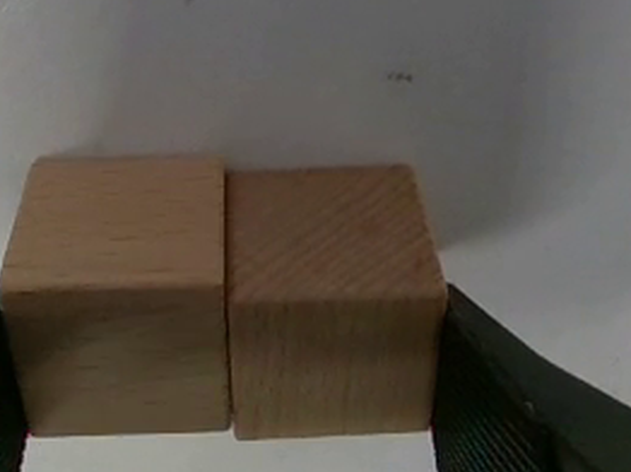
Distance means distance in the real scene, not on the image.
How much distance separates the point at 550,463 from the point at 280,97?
0.072 metres

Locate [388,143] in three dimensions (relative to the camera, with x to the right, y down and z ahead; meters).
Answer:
(0.011, -0.014, 0.145)

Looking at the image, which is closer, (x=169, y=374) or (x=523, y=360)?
(x=523, y=360)

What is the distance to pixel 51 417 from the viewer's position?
5.32 inches

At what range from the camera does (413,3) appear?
0.428ft

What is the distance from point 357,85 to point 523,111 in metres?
0.026

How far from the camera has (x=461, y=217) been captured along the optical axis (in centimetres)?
15.5

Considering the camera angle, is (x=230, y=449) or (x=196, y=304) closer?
(x=196, y=304)

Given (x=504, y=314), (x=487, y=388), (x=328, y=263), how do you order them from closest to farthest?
(x=487, y=388)
(x=328, y=263)
(x=504, y=314)

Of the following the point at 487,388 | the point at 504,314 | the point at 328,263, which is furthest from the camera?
the point at 504,314

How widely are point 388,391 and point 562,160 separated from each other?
0.153 ft

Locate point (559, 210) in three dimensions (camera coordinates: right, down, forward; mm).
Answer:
(40, -4, 156)

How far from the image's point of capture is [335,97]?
0.139m

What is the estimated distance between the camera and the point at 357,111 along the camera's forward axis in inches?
5.54

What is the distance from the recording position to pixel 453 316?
0.125 meters

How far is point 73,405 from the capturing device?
0.439ft

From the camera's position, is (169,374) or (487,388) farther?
(169,374)

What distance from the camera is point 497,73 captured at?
13.9 centimetres

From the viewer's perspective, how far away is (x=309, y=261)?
5.11 inches

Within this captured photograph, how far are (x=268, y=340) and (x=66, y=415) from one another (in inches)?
1.28

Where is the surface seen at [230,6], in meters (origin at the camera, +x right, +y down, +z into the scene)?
(-0.012, -0.032, 0.128)

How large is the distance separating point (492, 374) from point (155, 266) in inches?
1.80

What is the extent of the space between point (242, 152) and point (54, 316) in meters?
0.039
